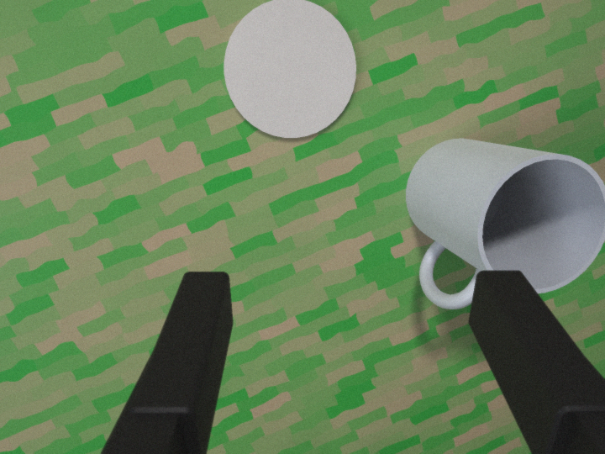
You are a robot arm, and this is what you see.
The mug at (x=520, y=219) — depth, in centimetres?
~37.5 cm
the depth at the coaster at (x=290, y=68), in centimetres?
~35.3 cm
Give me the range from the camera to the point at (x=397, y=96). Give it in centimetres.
~37.4 cm
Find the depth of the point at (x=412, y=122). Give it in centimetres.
~38.1 cm
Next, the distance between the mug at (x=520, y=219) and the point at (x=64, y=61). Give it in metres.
~0.342 m
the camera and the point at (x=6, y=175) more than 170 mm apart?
Yep
